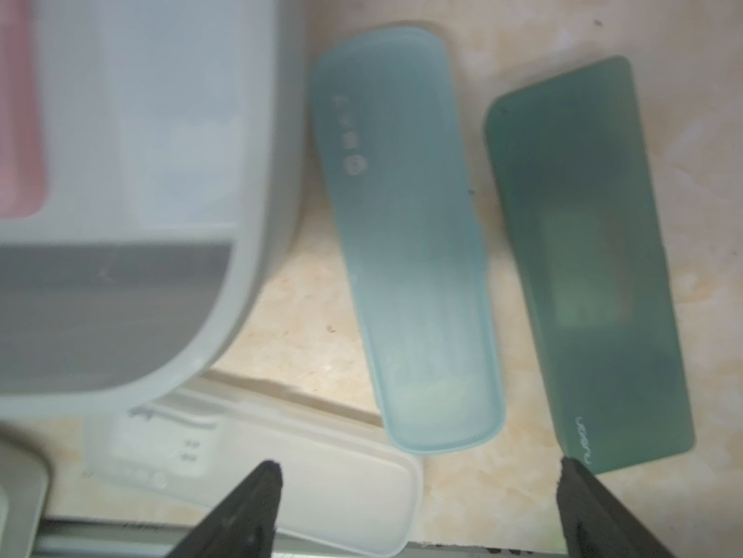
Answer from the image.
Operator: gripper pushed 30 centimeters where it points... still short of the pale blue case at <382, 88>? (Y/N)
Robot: N
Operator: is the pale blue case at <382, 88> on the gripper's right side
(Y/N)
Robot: N
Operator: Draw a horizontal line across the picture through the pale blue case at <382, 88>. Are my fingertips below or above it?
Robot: below
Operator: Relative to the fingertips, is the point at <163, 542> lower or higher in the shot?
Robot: lower
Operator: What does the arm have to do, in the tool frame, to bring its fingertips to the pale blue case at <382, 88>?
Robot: left: 2.1 centimeters; up: 8.9 centimeters; forward: 12.6 centimeters
